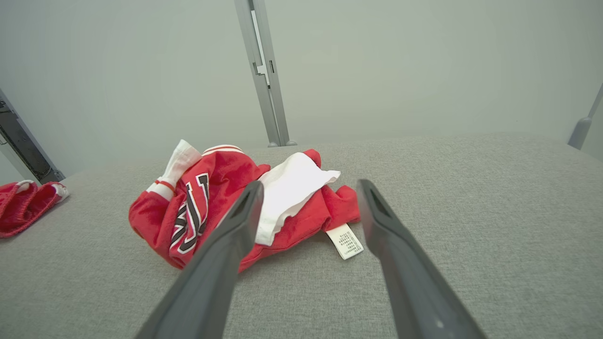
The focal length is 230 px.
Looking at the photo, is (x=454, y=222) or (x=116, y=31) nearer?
(x=454, y=222)

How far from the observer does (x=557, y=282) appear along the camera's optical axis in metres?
0.171

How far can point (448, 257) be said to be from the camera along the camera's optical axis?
204 millimetres

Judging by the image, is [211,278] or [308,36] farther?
[308,36]

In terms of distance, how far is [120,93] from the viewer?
76.7 centimetres

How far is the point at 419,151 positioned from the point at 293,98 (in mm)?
455

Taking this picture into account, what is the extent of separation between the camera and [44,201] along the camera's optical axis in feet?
1.226

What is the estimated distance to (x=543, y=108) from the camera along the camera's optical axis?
25.91 inches

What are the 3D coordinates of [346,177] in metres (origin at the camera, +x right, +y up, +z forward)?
(0.064, -0.013, 0.327)

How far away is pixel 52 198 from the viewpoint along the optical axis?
1.253 ft

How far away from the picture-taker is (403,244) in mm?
73

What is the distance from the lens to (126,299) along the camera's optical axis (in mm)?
215

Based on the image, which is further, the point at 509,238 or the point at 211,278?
the point at 509,238

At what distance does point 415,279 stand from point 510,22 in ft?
2.694

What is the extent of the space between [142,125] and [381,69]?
82.5cm

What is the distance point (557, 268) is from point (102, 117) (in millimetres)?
1159

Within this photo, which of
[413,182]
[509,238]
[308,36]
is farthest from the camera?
[308,36]

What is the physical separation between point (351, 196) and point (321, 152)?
0.174m

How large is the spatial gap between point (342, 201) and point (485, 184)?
18.8 cm

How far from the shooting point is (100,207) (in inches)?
13.99

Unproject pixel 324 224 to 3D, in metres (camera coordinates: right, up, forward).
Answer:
(0.023, -0.054, 0.225)

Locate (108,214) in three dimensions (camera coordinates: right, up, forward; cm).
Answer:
(-28.5, -6.8, 33.5)

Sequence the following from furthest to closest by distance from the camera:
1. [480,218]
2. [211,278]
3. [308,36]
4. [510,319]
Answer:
[308,36] → [480,218] → [510,319] → [211,278]
